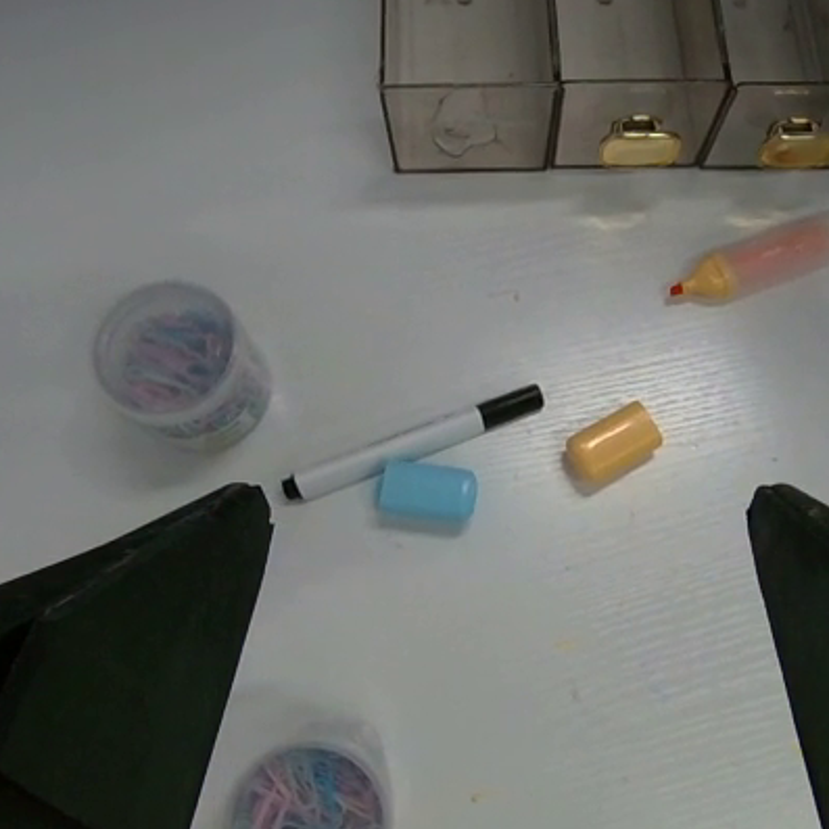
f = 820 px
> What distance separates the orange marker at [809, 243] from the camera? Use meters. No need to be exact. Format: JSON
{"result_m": 0.40}
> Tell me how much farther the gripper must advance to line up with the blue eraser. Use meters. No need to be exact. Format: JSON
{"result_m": 0.11}
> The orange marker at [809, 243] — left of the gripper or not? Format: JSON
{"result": false}
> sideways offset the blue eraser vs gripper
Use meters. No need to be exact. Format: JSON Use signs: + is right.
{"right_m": -0.05}
